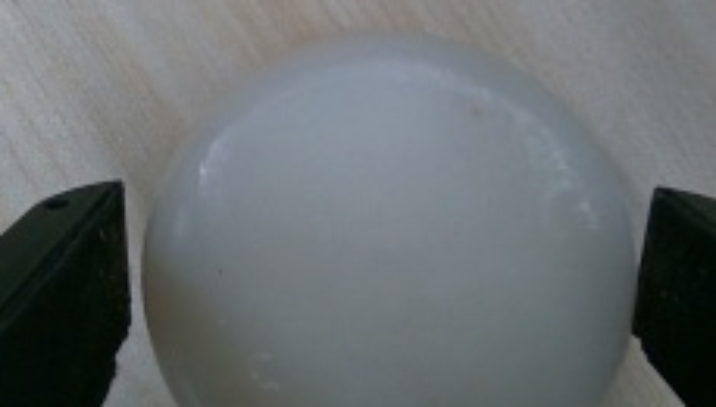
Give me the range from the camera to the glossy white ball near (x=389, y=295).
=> 0.076 m
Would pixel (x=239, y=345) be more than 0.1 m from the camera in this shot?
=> No
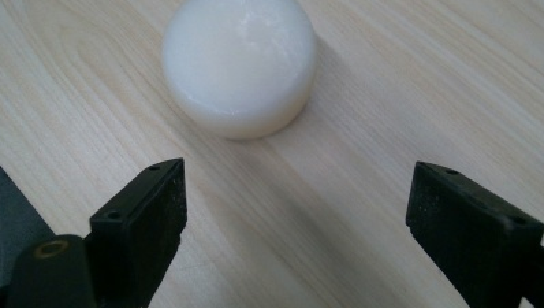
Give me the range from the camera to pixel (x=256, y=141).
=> 0.148 m
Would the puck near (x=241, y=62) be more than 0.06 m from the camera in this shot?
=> Yes
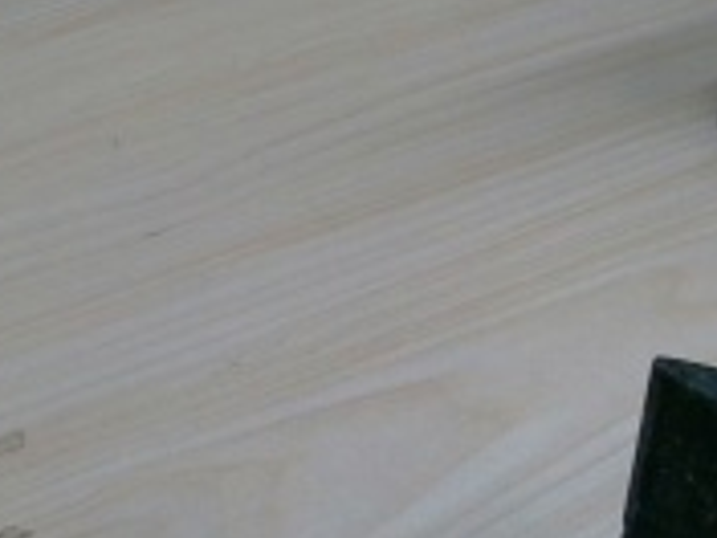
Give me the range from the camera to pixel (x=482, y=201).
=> 0.274 m
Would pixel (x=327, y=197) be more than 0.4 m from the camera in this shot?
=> No
